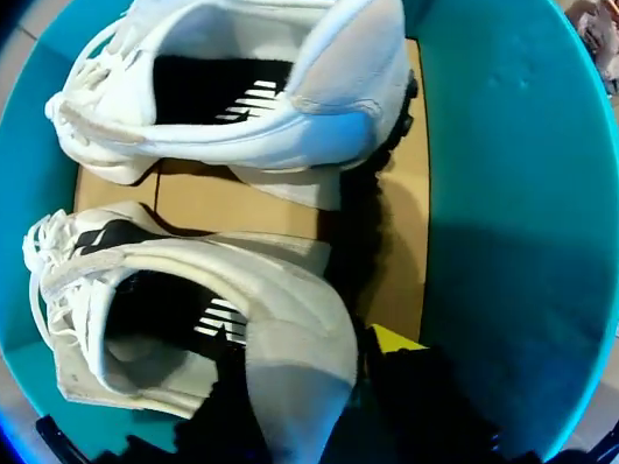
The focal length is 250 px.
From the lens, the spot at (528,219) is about 62 millimetres away.
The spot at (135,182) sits 171 millimetres from the camera.
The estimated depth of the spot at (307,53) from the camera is 48 millimetres.
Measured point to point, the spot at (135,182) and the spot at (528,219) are 257 millimetres apart.
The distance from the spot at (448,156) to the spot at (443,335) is 110 millimetres.
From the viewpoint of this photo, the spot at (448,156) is 128 millimetres away.
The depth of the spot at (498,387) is 64 millimetres.
